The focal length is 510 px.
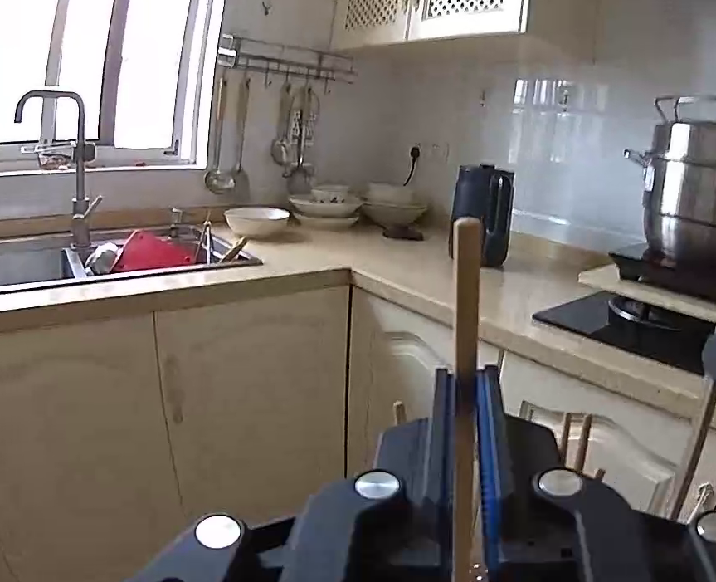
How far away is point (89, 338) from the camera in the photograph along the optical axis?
0.793m

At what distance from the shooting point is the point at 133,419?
2.886 ft

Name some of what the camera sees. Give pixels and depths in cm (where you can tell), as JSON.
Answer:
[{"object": "dark kettle", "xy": [484, 215]}, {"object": "sink", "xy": [41, 265], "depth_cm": 111.9}, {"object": "upright wooden chopstick", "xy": [465, 298]}]

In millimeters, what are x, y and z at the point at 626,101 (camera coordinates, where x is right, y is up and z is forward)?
(671, 483, 1103)

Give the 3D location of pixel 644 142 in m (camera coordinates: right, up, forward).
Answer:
(0.704, 0.370, 1.089)

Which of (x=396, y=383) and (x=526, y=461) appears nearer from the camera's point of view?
(x=526, y=461)

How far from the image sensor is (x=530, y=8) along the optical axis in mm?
953

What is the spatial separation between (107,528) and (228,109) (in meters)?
1.147

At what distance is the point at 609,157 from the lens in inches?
46.33

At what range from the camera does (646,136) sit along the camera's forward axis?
107.8 centimetres

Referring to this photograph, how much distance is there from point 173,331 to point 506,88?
114.6cm

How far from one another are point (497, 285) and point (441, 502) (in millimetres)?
984

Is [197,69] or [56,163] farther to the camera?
[197,69]

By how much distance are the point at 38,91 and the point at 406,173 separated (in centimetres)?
125.3

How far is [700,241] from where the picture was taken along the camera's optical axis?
0.693m

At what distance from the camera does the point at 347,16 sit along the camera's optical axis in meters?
1.457

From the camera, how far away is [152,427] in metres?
0.907

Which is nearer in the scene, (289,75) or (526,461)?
(526,461)
